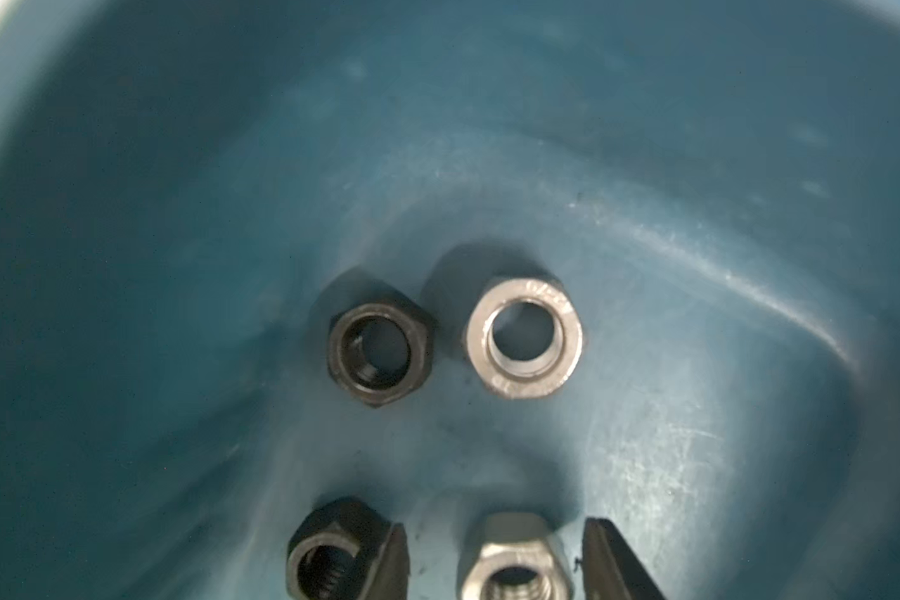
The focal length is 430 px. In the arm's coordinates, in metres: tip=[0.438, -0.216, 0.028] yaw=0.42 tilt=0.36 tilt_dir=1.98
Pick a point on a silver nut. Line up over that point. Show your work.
Silver nut: pixel (511, 587)
Where the gripper would land: (483, 538)
Gap right in the image ≈ 0.006 m
Gap up in the image ≈ -0.015 m
Image right, in the arm's axes = (cos(yaw), sin(yaw)) = (cos(0.42), sin(0.42)) = (0.913, 0.408)
Image up, in the arm's axes = (-sin(yaw), cos(yaw)) = (-0.408, 0.913)
Move = gap right × image right + gap up × image up = 0.006 × (0.913, 0.408) + (-0.015) × (-0.408, 0.913) = (0.012, -0.011) m
Target = tip + move = (0.438, -0.216) + (0.012, -0.011) = (0.450, -0.227) m
Length of the move = √(0.012² + (-0.011)²) = 0.016 m
Lined up already (within 0.02 m)? 0.016 < 0.02, so yes
